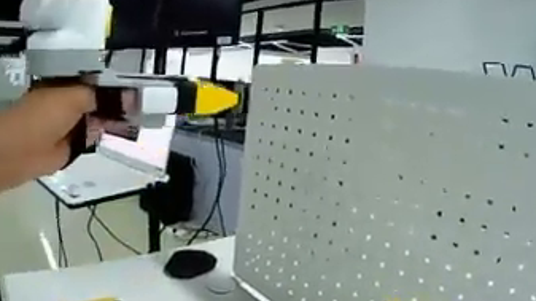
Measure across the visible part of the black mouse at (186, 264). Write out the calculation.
Physical size ≈ 8.9 cm
Endpoints: (167, 264), (215, 264)
Apparent size = 215 − 167 = 48 px
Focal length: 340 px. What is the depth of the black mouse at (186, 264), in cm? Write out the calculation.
Depth = focal length × physical size ÷ apparent size = 340 × 8.9 ÷ 48 = 63.0 cm
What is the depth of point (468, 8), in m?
2.170
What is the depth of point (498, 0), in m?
1.962
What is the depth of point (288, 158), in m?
0.460
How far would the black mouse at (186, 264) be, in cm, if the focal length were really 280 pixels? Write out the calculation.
Depth = focal length × physical size ÷ apparent size = 280 × 8.9 ÷ 48 = 51.9 cm
